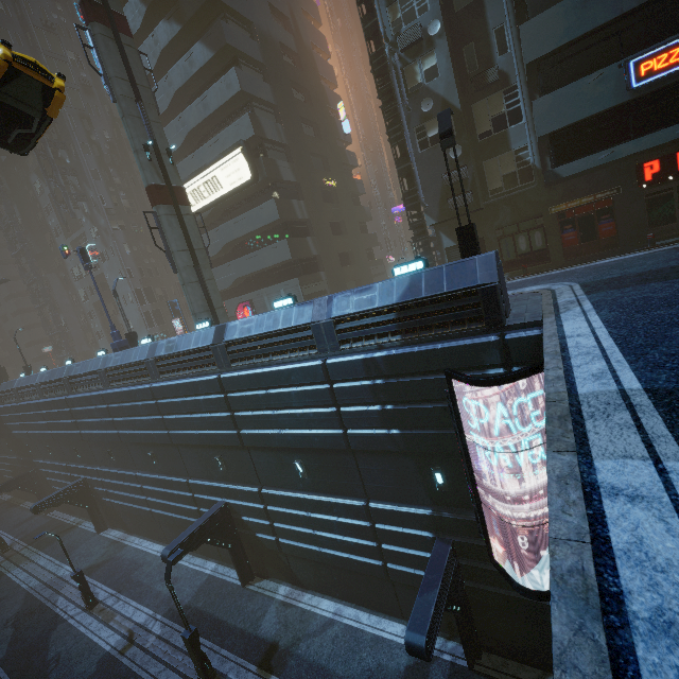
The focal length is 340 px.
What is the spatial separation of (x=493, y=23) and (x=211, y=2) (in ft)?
63.3

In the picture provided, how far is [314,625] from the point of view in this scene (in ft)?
50.7

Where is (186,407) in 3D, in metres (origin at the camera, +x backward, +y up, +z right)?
(-17.67, -3.56, -7.98)

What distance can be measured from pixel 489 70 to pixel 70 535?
4539cm

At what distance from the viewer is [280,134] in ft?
88.4

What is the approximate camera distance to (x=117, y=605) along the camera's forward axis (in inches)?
790

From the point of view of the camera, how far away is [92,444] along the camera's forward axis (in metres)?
25.7

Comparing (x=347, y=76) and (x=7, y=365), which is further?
(x=7, y=365)

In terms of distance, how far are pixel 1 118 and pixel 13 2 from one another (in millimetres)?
47206

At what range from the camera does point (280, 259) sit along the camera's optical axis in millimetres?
26375

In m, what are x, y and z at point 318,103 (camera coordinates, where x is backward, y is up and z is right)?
(-32.81, 22.81, -2.00)

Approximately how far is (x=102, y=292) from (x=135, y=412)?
34416 millimetres

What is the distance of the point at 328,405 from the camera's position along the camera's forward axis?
1314cm

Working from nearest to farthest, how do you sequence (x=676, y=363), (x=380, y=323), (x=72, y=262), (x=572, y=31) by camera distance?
(x=676, y=363), (x=380, y=323), (x=572, y=31), (x=72, y=262)

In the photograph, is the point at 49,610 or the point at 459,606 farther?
the point at 49,610

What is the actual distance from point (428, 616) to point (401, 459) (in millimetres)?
4370

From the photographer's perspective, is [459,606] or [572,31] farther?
[572,31]

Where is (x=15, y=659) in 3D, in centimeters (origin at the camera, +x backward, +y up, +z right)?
(-1831, -1725, -1748)

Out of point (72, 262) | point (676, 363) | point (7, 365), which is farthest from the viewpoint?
point (7, 365)

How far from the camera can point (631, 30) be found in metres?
13.1

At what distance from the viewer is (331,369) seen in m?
12.3

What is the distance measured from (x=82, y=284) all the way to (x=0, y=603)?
124ft

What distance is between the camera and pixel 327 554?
15.4 metres
